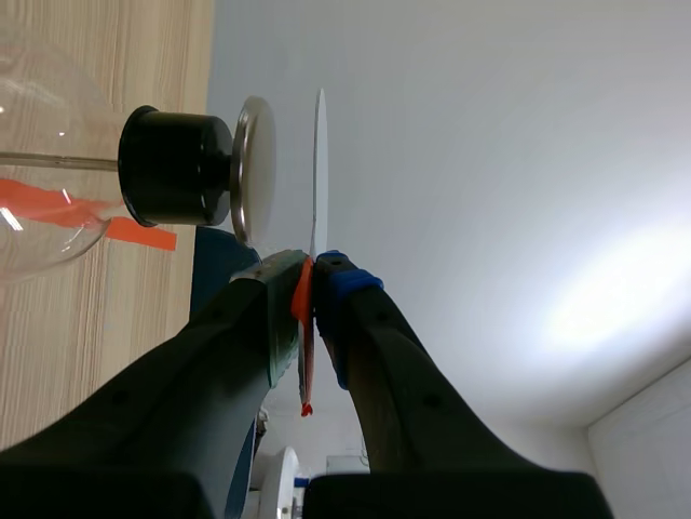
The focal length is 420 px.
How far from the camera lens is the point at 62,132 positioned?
138 millimetres

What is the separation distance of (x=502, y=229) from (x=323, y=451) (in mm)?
1810

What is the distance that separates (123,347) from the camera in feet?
1.192

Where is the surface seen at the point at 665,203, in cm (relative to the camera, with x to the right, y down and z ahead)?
(90.1, -15.2, 119.9)

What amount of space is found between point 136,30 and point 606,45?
92.4 cm

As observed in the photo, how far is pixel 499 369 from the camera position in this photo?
6.664 feet

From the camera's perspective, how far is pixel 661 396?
2021 mm

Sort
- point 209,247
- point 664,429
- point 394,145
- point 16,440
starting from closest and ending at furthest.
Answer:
point 16,440 → point 209,247 → point 394,145 → point 664,429

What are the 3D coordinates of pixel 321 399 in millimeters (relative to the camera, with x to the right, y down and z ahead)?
(-178, 825, 2447)

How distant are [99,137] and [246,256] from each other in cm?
44.3

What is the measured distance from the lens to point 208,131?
0.438 feet

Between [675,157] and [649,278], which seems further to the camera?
[649,278]

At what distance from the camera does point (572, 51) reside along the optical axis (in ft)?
2.922

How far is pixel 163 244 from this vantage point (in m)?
0.435

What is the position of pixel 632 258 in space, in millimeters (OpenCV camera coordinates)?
(931, 7, 1390)

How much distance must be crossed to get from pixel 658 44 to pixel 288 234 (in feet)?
3.437

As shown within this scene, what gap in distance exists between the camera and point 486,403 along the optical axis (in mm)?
2342

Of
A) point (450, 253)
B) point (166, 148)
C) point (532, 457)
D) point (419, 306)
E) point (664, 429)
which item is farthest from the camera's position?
point (532, 457)

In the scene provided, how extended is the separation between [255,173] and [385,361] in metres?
0.087

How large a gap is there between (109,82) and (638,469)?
2717 millimetres

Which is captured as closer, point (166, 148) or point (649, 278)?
point (166, 148)

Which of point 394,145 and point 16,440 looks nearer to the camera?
point 16,440

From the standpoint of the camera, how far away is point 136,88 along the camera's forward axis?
0.365 m
